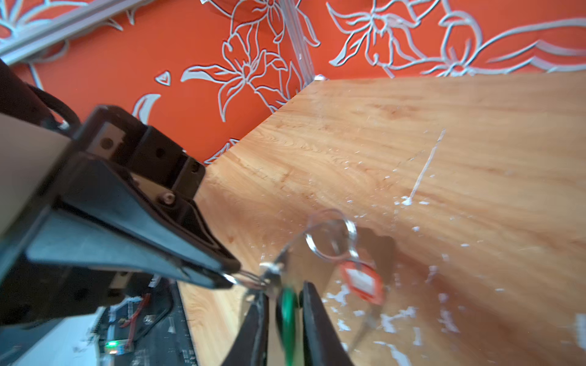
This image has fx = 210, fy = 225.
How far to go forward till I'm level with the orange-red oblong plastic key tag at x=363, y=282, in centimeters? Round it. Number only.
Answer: 11
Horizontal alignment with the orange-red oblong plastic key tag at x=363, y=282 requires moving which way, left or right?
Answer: right
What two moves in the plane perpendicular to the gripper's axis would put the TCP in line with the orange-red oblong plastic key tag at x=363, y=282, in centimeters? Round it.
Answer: right by 9, then down by 13
